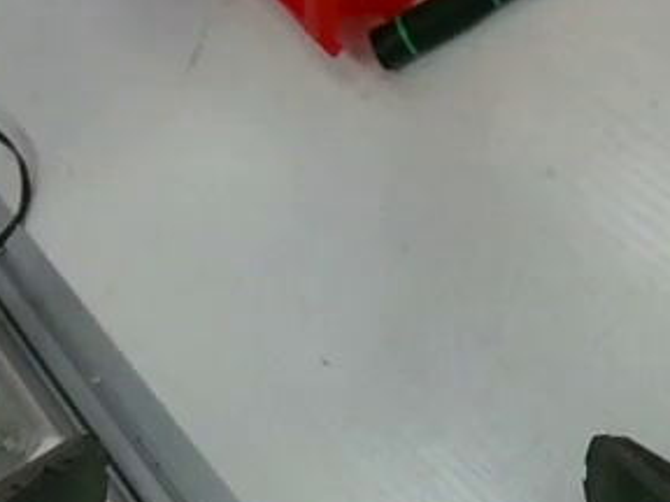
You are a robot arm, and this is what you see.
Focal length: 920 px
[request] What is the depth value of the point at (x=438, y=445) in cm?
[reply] 30.1 centimeters.
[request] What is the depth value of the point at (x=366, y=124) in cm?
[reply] 35.8 centimeters.
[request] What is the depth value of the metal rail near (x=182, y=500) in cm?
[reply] 34.5 centimeters.
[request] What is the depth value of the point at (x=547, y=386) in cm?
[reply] 28.8 centimeters.
